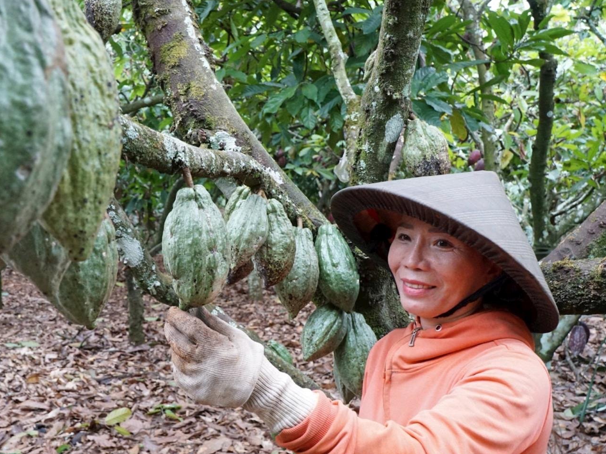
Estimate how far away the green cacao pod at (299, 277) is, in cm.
127.1
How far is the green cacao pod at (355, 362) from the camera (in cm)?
156.4
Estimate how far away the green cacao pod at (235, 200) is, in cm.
116.9
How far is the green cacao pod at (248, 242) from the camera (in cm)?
111.2
